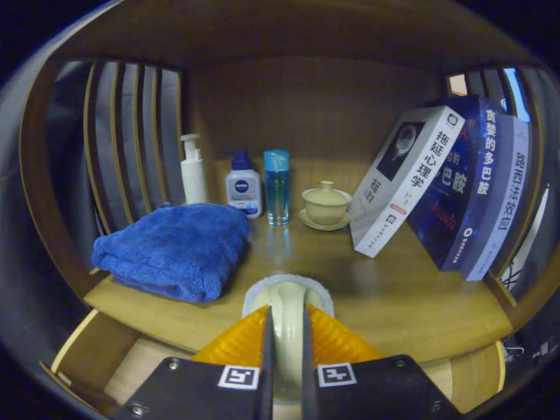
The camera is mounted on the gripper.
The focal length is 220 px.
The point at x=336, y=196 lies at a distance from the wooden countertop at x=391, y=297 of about 19.0cm.
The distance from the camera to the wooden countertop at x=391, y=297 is 20.3cm.
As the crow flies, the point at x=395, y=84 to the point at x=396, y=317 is 43.0cm.
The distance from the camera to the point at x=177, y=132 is 38.6cm.
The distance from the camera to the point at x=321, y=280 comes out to 24.0cm.
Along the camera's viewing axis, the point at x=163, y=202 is 36.7cm out.
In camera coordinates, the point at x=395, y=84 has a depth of 30.6cm.
